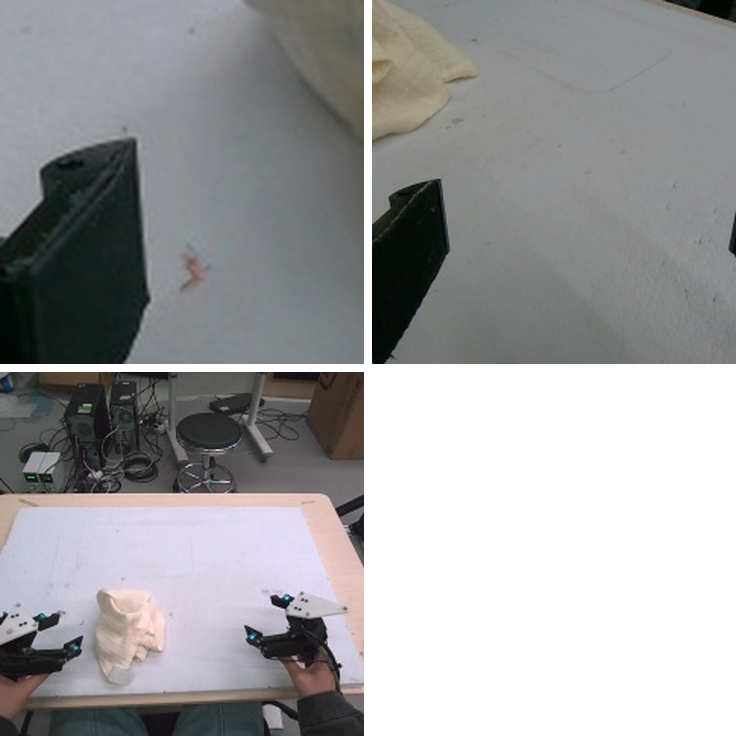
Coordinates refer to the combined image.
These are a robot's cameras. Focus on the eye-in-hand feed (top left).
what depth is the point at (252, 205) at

The camera is 19.5 cm from the point at (252, 205).

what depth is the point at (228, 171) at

The camera is 20.4 cm from the point at (228, 171).

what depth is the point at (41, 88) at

The camera is 23.2 cm from the point at (41, 88).

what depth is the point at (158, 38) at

The camera is 24.3 cm from the point at (158, 38).

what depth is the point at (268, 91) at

The camera is 22.3 cm from the point at (268, 91).

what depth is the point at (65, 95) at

The camera is 22.9 cm from the point at (65, 95).

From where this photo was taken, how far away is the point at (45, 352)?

Estimated at 7.5 cm.

